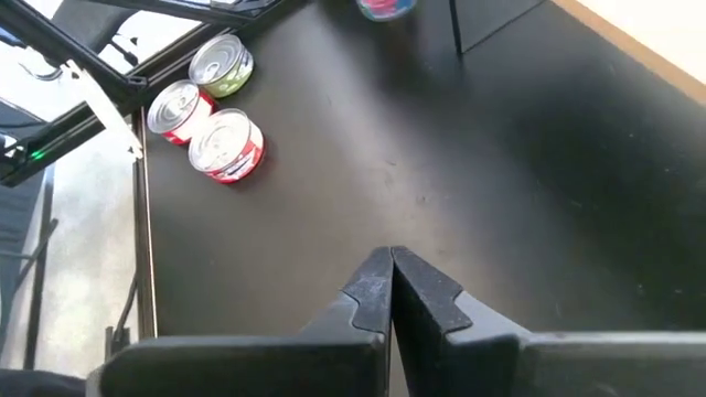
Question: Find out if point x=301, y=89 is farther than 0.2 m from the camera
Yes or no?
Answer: yes

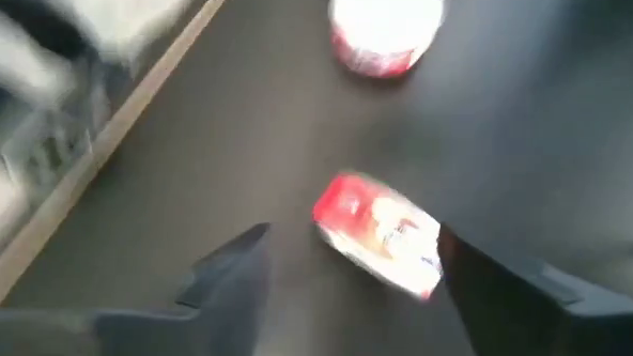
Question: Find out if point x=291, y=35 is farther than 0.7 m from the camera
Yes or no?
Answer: no

